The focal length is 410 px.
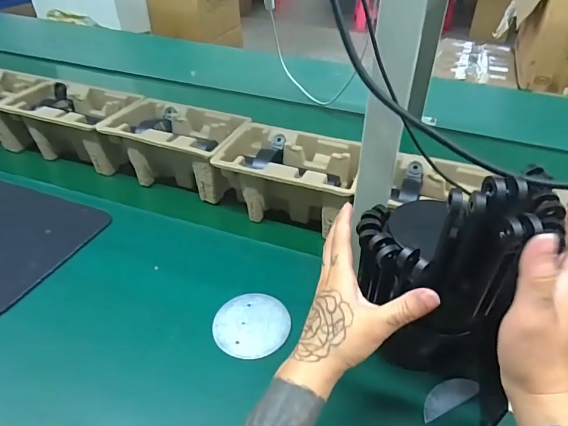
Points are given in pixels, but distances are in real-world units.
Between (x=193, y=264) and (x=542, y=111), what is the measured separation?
3.688ft

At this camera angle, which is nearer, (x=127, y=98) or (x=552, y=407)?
(x=552, y=407)

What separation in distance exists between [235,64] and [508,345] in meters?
1.14

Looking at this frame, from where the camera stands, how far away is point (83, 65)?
1.38 m

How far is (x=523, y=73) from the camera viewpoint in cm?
157.4

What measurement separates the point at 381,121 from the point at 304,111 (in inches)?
31.34

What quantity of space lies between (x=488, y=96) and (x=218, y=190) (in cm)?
97.2

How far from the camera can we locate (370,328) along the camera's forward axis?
0.33 m

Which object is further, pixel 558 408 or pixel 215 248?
pixel 215 248

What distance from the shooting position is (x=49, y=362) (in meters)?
0.48

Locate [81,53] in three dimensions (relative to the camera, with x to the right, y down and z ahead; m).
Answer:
(-0.714, -0.564, 1.476)

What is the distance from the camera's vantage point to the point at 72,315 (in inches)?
20.67

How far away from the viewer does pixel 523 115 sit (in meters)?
1.16

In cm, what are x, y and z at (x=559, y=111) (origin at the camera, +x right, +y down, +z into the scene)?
(80.5, -29.5, 114.2)

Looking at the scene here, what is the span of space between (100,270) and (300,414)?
1.255 ft

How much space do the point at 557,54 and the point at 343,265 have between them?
1.57 metres

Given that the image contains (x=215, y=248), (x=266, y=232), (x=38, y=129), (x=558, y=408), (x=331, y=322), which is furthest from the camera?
(x=38, y=129)

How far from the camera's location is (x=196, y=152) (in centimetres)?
64.5

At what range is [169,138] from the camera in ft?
2.19

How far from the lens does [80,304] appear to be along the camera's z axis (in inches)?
21.14

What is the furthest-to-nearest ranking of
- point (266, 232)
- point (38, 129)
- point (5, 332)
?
point (38, 129) → point (266, 232) → point (5, 332)

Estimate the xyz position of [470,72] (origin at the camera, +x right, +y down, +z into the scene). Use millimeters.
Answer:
(808, -609, 1714)

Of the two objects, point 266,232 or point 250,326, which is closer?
point 250,326
